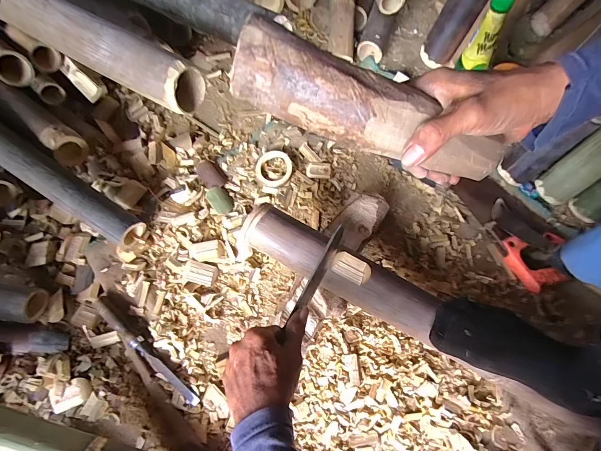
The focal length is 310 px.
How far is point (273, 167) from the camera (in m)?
0.61
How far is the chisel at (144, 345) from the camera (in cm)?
52.1
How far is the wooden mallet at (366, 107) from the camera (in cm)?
27.9
